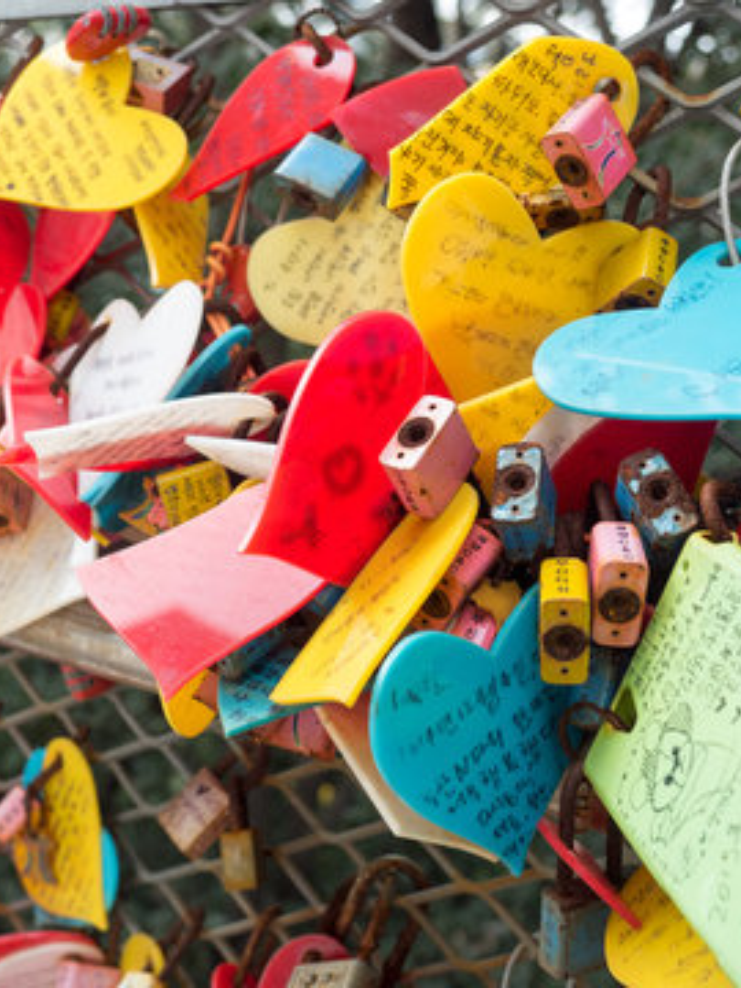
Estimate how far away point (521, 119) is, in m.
0.494
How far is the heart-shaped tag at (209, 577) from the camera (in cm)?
45.2
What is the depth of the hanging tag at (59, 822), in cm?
80.5
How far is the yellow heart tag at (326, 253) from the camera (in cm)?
56.9
